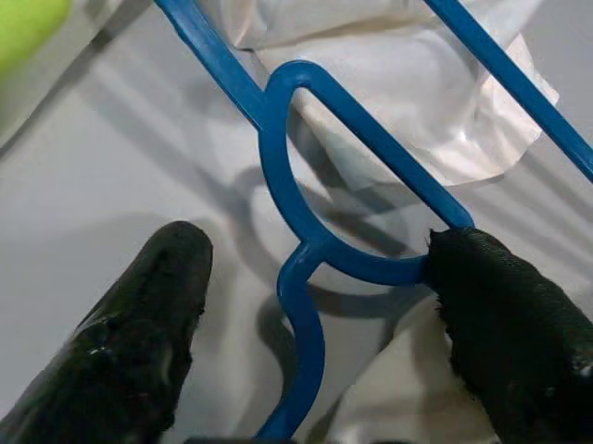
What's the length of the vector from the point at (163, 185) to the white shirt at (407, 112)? approx. 3.6 in
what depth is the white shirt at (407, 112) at approx. 5.5 in
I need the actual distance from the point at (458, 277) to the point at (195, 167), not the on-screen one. approx. 3.2 in
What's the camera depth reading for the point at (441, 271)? approx. 3.6 in
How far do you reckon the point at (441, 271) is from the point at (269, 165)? approx. 2.0 in
